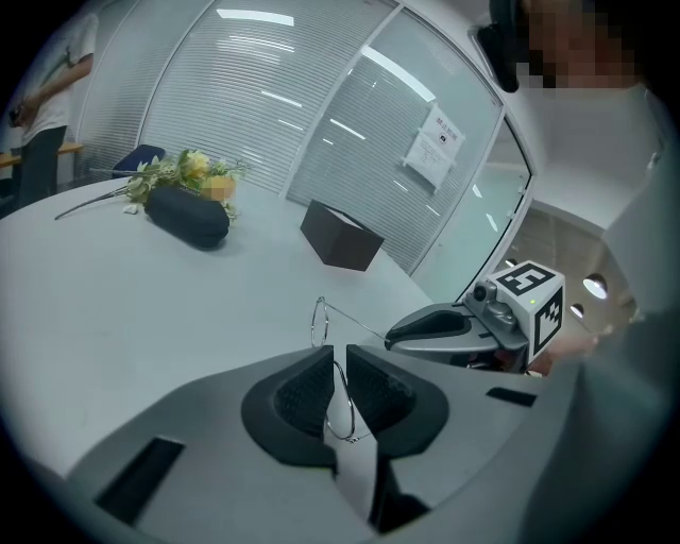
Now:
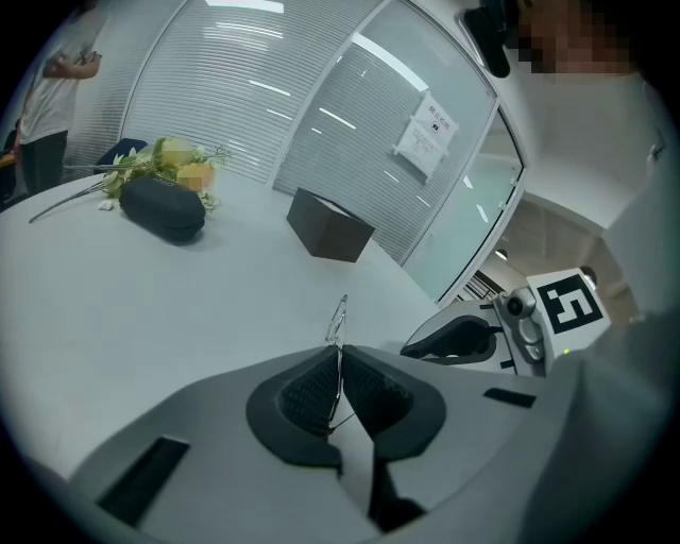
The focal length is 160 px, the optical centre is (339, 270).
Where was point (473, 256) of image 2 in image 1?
[482, 265]
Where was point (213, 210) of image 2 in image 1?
[234, 220]
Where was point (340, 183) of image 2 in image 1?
[350, 194]
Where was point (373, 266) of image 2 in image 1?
[382, 275]
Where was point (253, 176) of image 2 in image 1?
[267, 186]
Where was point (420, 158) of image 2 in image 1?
[428, 169]
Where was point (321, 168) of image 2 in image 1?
[332, 179]
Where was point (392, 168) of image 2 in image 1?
[401, 179]
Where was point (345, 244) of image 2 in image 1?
[356, 254]
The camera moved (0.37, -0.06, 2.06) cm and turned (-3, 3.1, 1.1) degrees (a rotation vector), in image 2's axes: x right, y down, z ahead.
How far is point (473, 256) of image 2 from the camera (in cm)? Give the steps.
Match in image 1: (482, 265)
Lens distortion: too large to triangulate
Estimated depth ≈ 160.7 cm
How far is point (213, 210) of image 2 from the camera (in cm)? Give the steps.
Match in image 1: (234, 220)
Lens distortion: too large to triangulate
Estimated depth ≈ 26.9 cm
